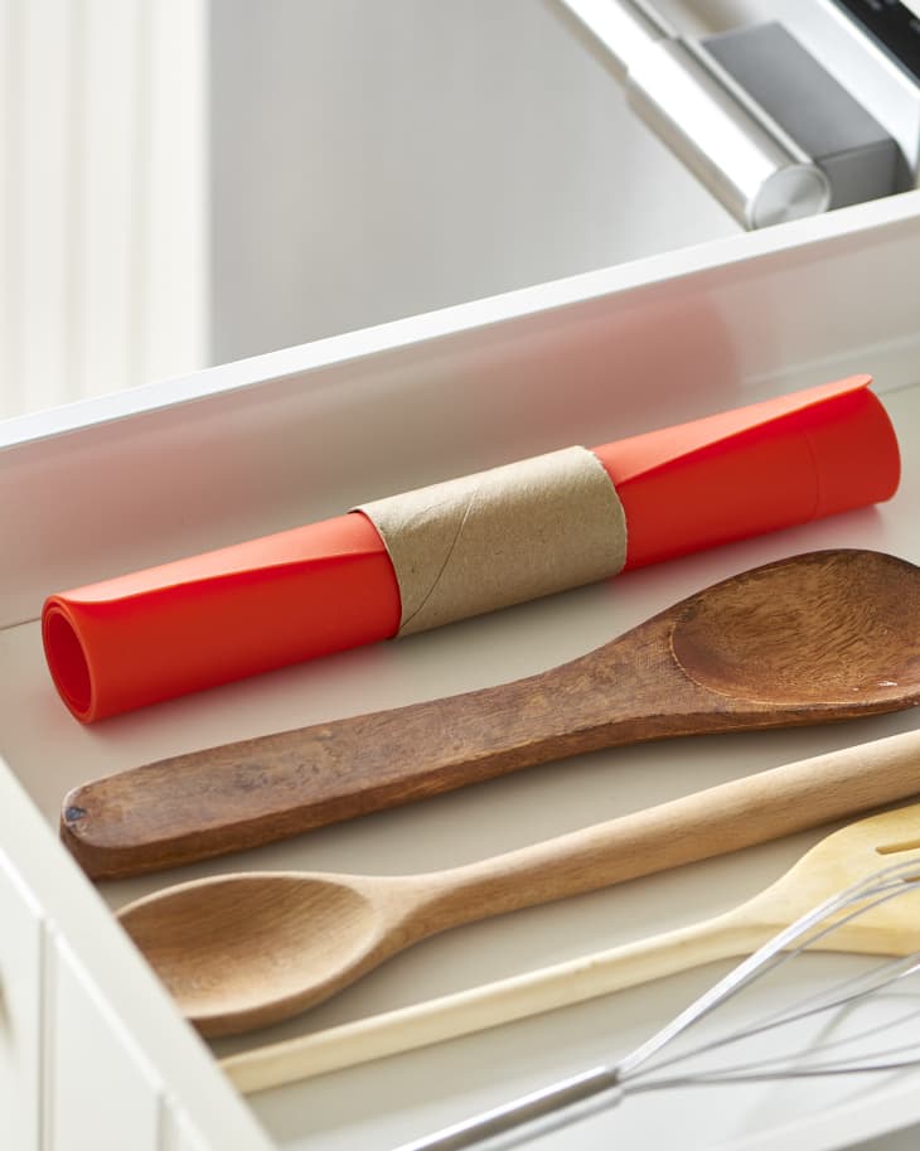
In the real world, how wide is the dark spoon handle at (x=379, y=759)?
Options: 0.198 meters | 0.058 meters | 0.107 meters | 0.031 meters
0.031 meters
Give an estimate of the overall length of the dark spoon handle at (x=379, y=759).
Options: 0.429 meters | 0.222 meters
0.222 meters
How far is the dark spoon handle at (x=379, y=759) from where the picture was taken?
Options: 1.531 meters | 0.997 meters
0.997 meters
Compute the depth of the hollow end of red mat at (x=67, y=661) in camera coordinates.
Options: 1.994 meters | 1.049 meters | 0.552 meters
1.049 meters
